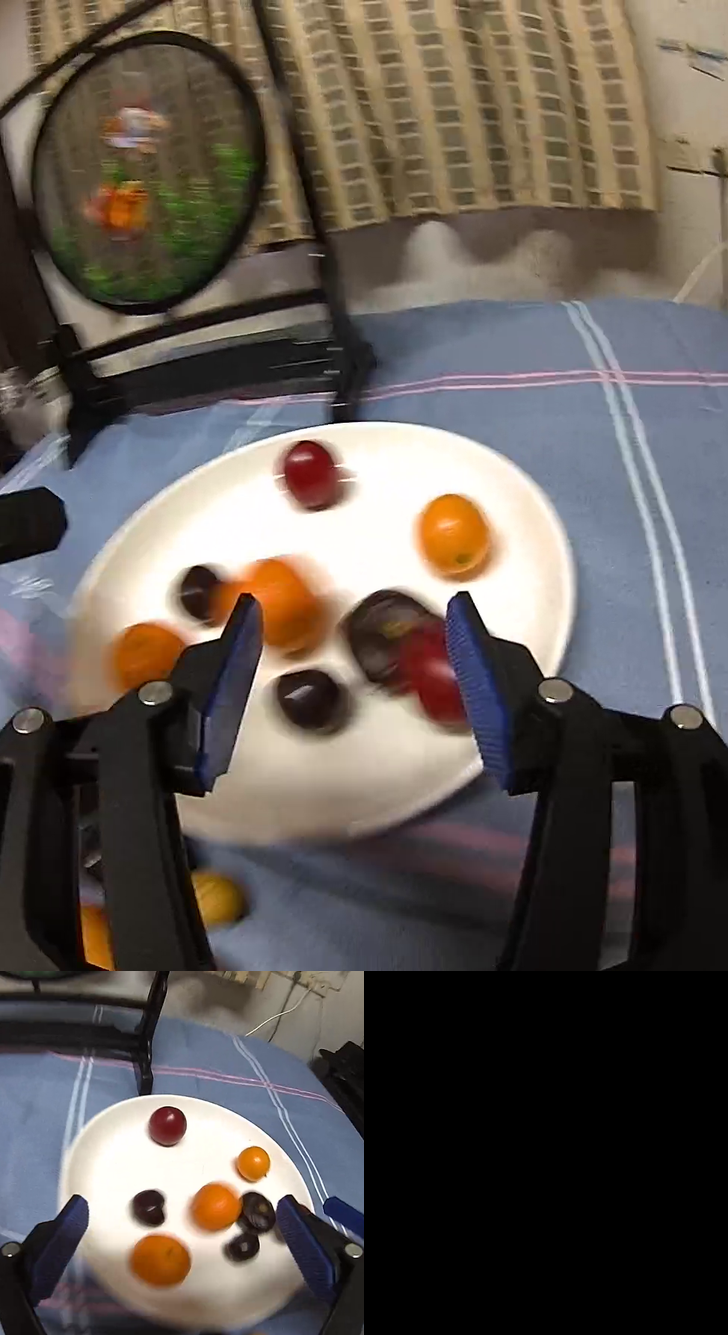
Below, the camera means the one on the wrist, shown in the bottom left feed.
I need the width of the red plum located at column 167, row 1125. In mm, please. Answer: Just about 41 millimetres.
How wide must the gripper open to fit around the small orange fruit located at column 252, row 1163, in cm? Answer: I'd put it at 3.9 centimetres.
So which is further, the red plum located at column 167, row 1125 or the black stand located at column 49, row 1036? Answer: The black stand lies farther out.
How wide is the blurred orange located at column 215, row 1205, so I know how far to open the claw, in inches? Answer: Best guess: 1.8 inches.
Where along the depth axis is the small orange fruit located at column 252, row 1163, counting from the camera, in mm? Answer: 273 millimetres, roughly.
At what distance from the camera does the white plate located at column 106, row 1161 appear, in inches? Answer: It's 9.6 inches away.
